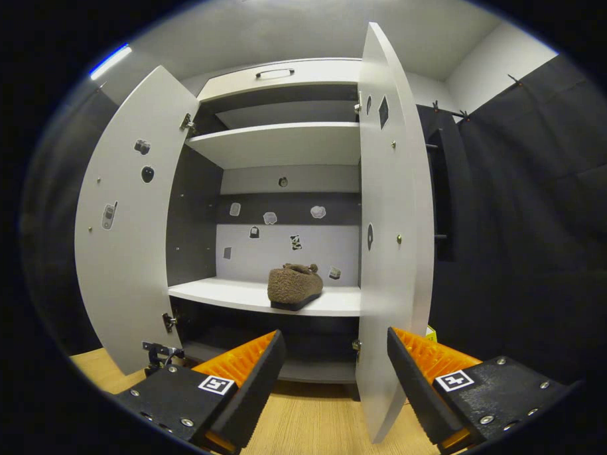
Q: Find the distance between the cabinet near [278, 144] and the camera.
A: 53.5 centimetres
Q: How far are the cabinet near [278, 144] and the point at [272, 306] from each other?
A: 45.4 centimetres
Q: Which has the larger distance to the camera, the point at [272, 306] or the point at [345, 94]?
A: the point at [345, 94]
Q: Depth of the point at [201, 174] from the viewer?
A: 59.3 centimetres
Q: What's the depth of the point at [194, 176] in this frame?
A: 55.7 centimetres
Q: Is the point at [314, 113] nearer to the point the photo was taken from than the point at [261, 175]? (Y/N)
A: Y
